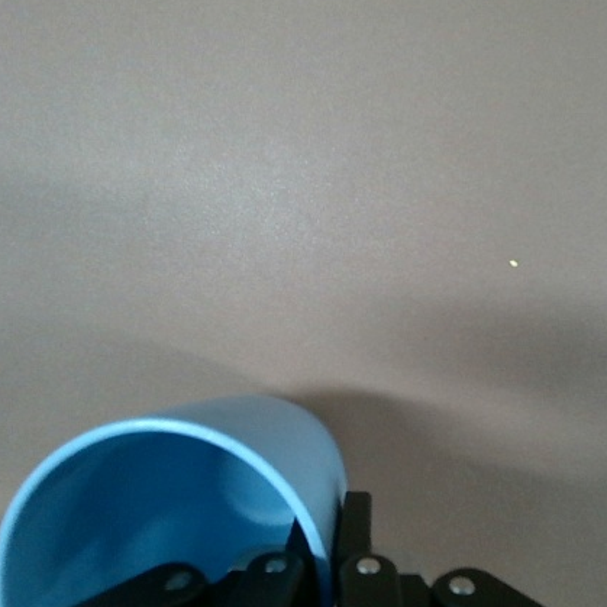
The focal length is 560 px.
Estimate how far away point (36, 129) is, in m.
0.234
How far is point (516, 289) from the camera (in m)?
0.221
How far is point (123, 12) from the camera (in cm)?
22.5
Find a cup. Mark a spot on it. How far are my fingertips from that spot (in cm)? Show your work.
Where the fingertips would meet: at (335, 547), depth ≈ 16.4 cm
Cup: at (203, 484), depth ≈ 20.9 cm
Forward = object depth - fingertip depth = 20.9 - 16.4 = 4.5 cm
Right of the fingertips ≈ -5.2 cm
Down from the fingertips ≈ -0.6 cm
Total distance = √(forward² + right² + down²) = √(4.5² + (-5.2)² + (-0.6)²) = 6.9 cm
